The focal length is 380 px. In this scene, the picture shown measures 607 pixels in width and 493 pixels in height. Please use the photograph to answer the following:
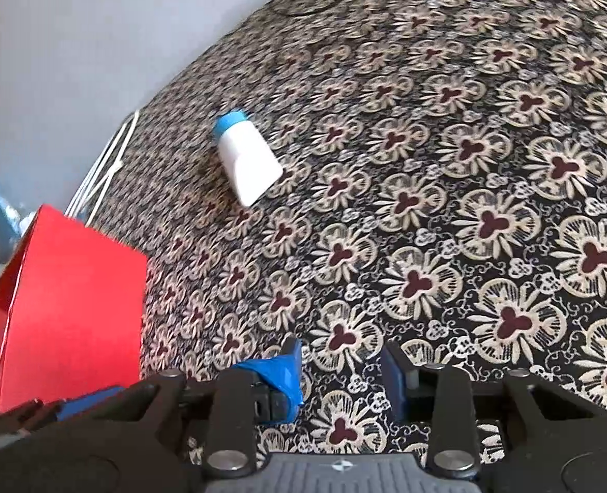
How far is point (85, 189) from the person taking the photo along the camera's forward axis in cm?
72.5

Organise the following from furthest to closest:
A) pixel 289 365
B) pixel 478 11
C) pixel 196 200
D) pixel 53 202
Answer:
pixel 53 202, pixel 196 200, pixel 478 11, pixel 289 365

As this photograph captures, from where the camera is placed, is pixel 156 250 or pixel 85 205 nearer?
pixel 156 250

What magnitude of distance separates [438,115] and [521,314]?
135 mm

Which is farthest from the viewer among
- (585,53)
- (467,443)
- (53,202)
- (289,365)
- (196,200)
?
(53,202)

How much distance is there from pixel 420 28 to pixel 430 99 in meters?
0.087

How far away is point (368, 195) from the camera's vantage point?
23.2cm

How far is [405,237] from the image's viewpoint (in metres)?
0.203

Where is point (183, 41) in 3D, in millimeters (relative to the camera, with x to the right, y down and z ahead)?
(-213, -349, 577)

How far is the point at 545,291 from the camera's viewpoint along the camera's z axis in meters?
0.144

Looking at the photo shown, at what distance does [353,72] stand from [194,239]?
198 millimetres

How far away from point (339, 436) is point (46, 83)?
802mm

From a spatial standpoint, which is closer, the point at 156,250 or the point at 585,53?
the point at 585,53

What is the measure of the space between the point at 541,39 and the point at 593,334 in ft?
0.629

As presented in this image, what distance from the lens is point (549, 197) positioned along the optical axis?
0.158 m

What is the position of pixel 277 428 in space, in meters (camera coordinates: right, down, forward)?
(-0.017, 0.102, 0.203)

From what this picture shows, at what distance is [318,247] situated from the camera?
0.783 feet

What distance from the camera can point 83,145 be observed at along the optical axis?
741 mm

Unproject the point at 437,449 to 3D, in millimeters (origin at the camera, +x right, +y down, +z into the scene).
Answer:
(22, 35, 57)

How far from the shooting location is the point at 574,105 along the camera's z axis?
16.4 centimetres

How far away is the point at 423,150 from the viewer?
0.219 meters

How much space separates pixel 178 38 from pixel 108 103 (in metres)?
0.206

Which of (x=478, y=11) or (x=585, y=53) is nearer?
(x=585, y=53)
